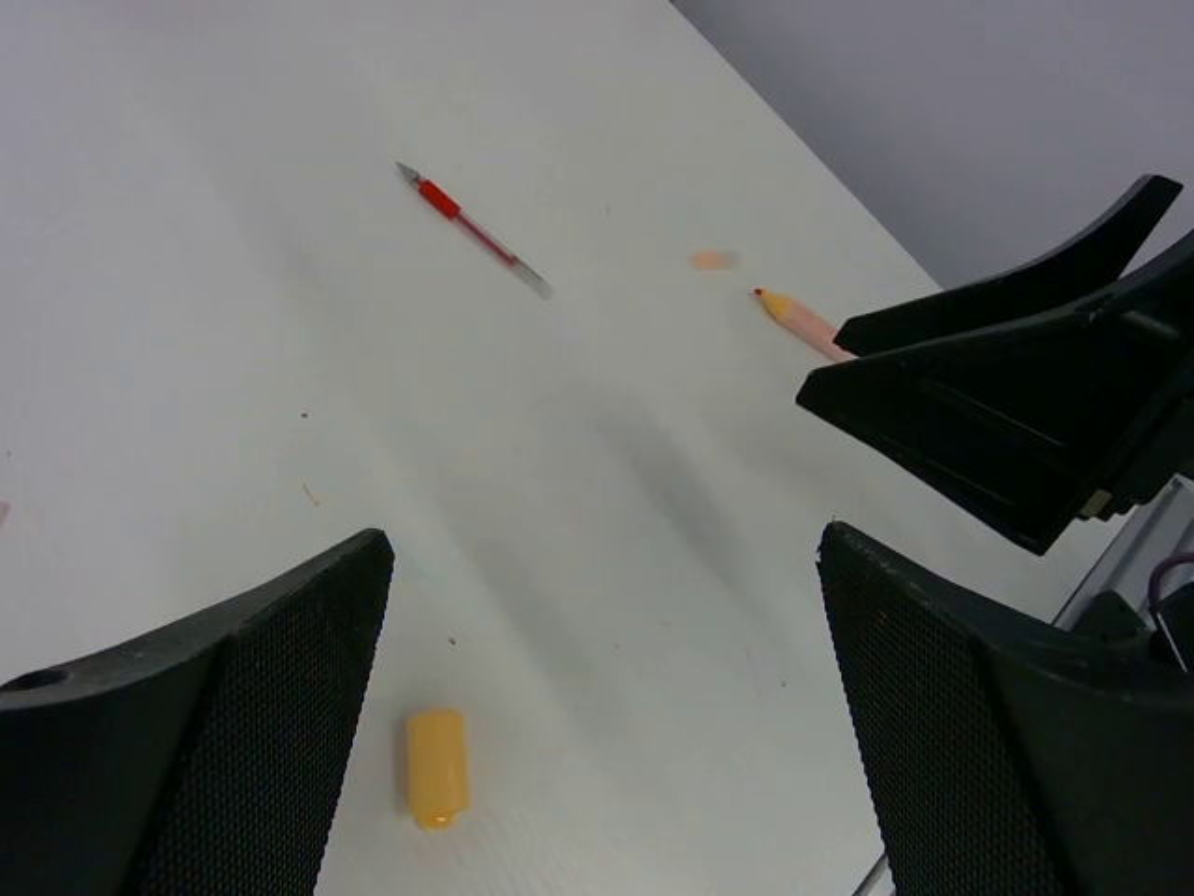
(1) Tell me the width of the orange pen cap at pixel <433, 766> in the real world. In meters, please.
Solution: 0.024m.
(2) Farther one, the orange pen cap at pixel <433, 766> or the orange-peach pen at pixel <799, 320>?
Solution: The orange-peach pen.
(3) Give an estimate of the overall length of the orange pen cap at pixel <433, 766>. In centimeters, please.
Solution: 4.5cm.
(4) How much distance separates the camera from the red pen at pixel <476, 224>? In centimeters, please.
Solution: 48.0cm.
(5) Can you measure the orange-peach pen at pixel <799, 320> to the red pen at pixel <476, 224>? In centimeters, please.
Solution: 24.6cm.
